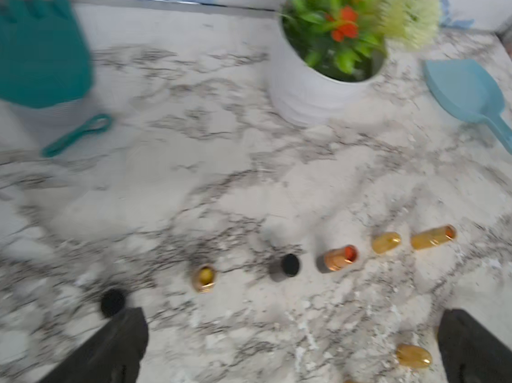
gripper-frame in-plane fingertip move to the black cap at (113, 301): left by 15cm / down by 14cm
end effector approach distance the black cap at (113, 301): 11cm
